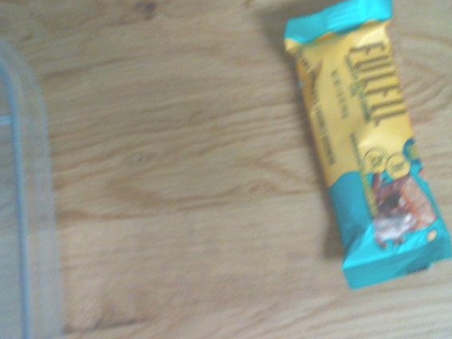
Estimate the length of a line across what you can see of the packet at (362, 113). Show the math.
Actual span: about 13.5 cm
Opposite edges: (335, 5), (402, 275)
Span in pixels = sqrt((402 - 335)^2 + (275 - 5)^2) = 278 px
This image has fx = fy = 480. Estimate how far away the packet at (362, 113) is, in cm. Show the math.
Depth = focal length * actual span / span in pixels = 480 * 13.5 / 278 = 23.3 cm
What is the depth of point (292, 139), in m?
0.255
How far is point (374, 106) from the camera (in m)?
0.235
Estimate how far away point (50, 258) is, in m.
0.248
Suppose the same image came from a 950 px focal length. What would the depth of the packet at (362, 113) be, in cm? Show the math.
Depth = focal length * actual span / span in pixels = 950 * 13.5 / 278 = 46.1 cm
